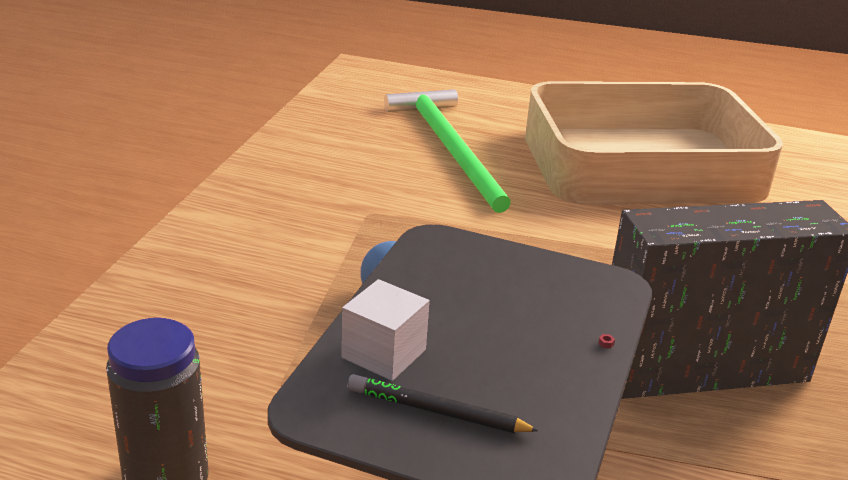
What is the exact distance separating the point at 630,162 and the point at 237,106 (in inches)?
84.31

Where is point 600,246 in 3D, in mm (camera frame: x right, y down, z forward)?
(211, 8, 1154)

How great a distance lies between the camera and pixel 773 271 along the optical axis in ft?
2.84

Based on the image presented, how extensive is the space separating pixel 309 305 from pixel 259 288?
6.3 cm

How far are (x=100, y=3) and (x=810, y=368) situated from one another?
3608 millimetres

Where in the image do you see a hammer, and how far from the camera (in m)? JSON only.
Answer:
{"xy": [450, 139], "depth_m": 1.332}

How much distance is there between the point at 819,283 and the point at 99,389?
668 millimetres

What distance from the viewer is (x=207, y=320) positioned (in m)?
0.98

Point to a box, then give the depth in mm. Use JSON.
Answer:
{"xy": [732, 293], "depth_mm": 871}

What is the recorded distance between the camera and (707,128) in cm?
145.0

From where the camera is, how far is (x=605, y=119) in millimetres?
1431

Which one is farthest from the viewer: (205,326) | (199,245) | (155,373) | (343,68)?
(343,68)

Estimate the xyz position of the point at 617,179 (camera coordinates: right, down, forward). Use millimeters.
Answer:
(246, -77, 1227)

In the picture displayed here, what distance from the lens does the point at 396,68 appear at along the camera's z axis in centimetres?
160.7

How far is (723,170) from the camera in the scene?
4.068 feet

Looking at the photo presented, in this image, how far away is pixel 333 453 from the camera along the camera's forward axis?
1.860ft

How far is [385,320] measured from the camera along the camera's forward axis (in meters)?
0.61

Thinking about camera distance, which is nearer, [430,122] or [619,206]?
[619,206]
